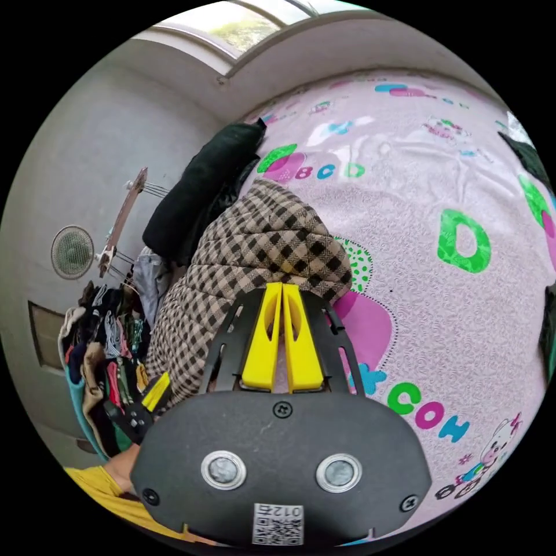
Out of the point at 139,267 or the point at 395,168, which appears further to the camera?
the point at 139,267

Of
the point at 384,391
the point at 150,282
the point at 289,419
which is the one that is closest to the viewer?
the point at 289,419

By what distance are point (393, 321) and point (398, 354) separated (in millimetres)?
28

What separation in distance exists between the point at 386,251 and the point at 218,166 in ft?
1.483

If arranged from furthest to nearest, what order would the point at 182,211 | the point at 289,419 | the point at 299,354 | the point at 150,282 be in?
the point at 150,282, the point at 182,211, the point at 299,354, the point at 289,419

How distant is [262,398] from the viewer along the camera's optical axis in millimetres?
45

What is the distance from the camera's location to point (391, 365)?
103 millimetres

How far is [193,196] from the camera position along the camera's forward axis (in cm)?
36.4

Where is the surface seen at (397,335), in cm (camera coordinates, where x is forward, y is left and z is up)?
(10.8, -9.9, -4.2)

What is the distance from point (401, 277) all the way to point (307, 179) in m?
0.203

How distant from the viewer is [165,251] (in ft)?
1.267

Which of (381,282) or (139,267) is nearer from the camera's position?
(381,282)

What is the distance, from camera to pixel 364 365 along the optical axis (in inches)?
4.60

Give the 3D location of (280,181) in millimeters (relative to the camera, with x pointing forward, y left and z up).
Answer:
(273, -7, 190)

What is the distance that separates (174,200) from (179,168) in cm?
124.3

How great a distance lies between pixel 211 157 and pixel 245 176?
0.113 metres

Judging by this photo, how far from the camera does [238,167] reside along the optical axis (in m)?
0.391

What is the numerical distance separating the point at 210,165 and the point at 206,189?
2.72 inches

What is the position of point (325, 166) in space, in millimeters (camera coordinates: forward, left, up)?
(213, -77, 184)

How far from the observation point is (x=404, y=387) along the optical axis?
9.0 centimetres

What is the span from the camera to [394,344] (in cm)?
10.7

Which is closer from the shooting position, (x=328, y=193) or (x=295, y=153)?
(x=328, y=193)

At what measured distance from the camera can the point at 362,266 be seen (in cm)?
14.3
